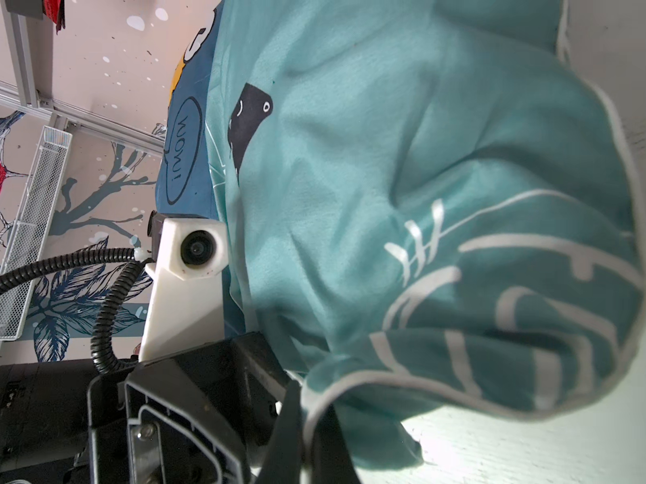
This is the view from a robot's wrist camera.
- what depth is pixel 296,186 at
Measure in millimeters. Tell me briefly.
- Relative to the camera, pixel 296,186 sits at a depth of 151 mm.
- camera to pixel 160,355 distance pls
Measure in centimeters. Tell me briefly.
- From the lens, pixel 160,355 is about 14.4 cm away.
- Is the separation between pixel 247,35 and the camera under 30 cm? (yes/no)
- Yes
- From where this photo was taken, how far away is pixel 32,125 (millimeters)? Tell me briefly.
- Seen from the camera, pixel 32,125 lies at a depth of 658 mm.
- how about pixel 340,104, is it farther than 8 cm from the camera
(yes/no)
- Yes
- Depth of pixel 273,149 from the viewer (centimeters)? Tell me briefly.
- The depth of pixel 273,149 is 17.5 cm.
